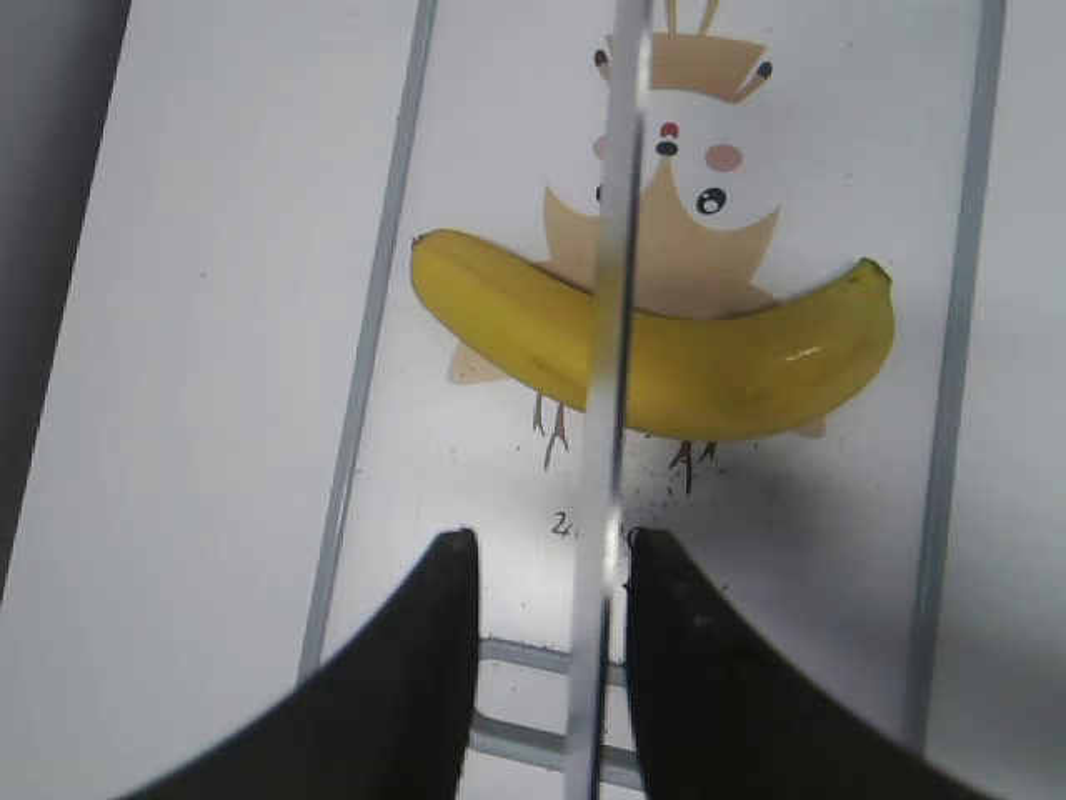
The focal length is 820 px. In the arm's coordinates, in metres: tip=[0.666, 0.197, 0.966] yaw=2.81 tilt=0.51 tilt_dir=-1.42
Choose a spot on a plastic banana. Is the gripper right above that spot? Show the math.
Plastic banana: at (753, 375)
Spot straight below the gripper: (669, 511)
Offset right in the image ≈ 0.029 m
Offset up in the image ≈ 0.045 m
Image right, in the arm's axes = (cos(yaw), sin(yaw)) = (cos(2.81), sin(2.81)) = (-0.946, 0.326)
Image up, in the arm's axes = (-sin(yaw), cos(yaw)) = (-0.326, -0.946)
Move = offset right · image right + offset up · image up = 0.029 · (-0.946, 0.326) + 0.045 · (-0.326, -0.946) = (-0.042, -0.033) m
Target = tip + move = (0.666, 0.197) + (-0.042, -0.033) = (0.624, 0.164) m
Length of the move = √((-0.042)² + (-0.033)²) = 0.053 m
Lined up (within 0.02 m)? 0.053 ≥ 0.02, so no
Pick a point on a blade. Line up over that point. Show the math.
Blade: at (630, 70)
Spot straight below the gripper: (669, 511)
Offset right in the image ≈ -0.014 m
Offset up in the image ≈ 0.160 m
Image right, in the arm's axes = (cos(yaw), sin(yaw)) = (cos(2.81), sin(2.81)) = (-0.946, 0.326)
Image up, in the arm's axes = (-sin(yaw), cos(yaw)) = (-0.326, -0.946)
Move = offset right · image right + offset up · image up = -0.014 · (-0.946, 0.326) + 0.160 · (-0.326, -0.946) = (-0.039, -0.156) m
Target = tip + move = (0.666, 0.197) + (-0.039, -0.156) = (0.627, 0.041) m
Length of the move = √((-0.039)² + (-0.156)²) = 0.161 m
Already lined up (within 0.02 m)? 0.161 ≥ 0.02, so no
